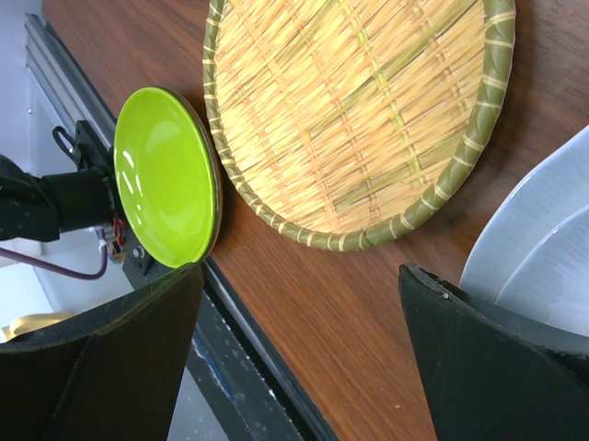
Comparing the lime green plate near 167,169 with the white plate near 553,192, which one lies closer to the fingertips of the gripper?
[1] the lime green plate [2] the white plate
Answer:
[2] the white plate
Would getting the woven yellow plate near 352,109 to the white plate near 553,192 involve moving it closer to the camera or farther from the camera?
[1] closer [2] farther
Answer:
[1] closer
left or right: which way does the woven yellow plate near 352,109 go to reach the white plate near 553,192?
[1] left [2] right
Answer:
[2] right
The woven yellow plate near 352,109 stays where it is. Does the white plate near 553,192 need to move up or down in the image to get there?
[1] up [2] down
Answer:
[1] up
